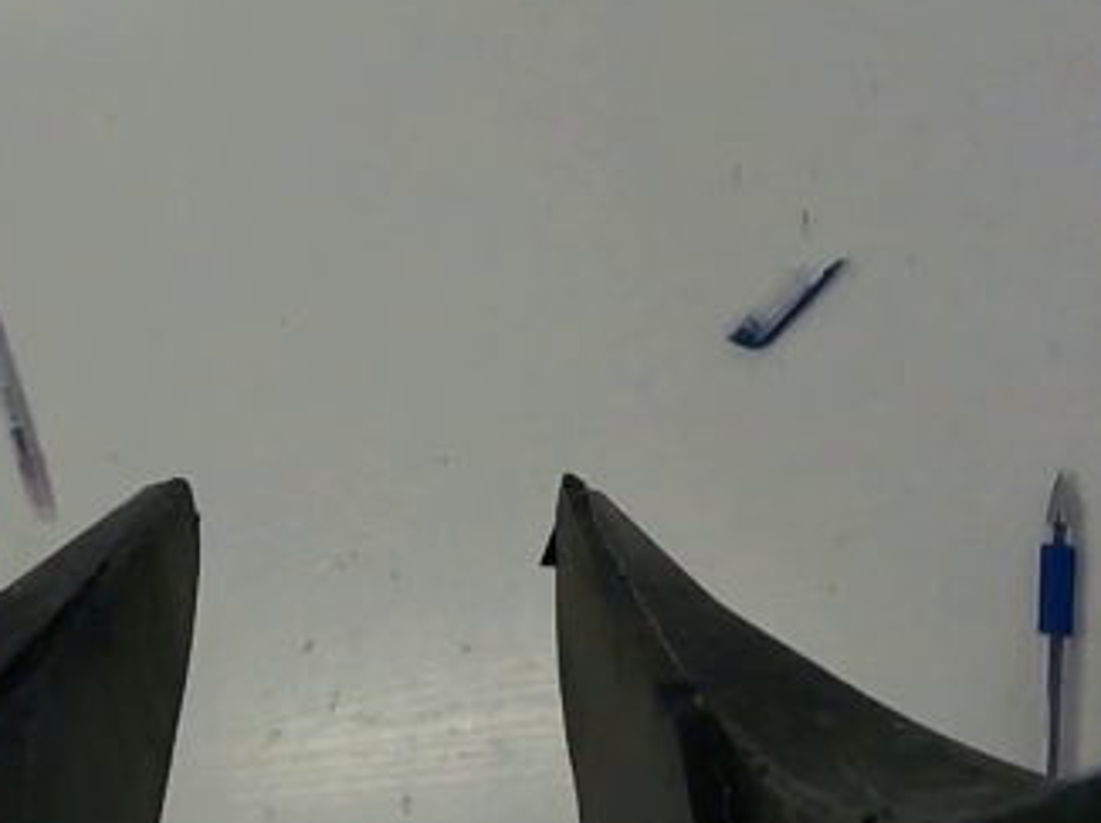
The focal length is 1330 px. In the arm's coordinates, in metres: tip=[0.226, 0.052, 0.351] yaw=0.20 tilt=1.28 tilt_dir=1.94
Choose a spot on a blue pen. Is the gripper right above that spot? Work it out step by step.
Blue pen: at (1055, 560)
Going straight down, the gripper lands at: (925, 742)
Error right in the picture ≈ 0.048 m
Error up in the picture ≈ 0.055 m
Picture right, in the arm's axes = (cos(yaw), sin(yaw)) = (cos(0.20), sin(0.20)) = (0.980, 0.199)
Picture up, in the arm's axes = (-sin(yaw), cos(yaw)) = (-0.199, 0.980)
Move = error right * picture right + error up * picture up = 0.048 * (0.980, 0.199) + 0.055 * (-0.199, 0.980) = (0.036, 0.063) m
Target = tip + move = (0.226, 0.052) + (0.036, 0.063) = (0.262, 0.115) m
Distance to move = sqrt(0.036^2 + 0.063^2) = 0.073 m
Lined up (within 0.02 m)? 0.073 >= 0.02, so no
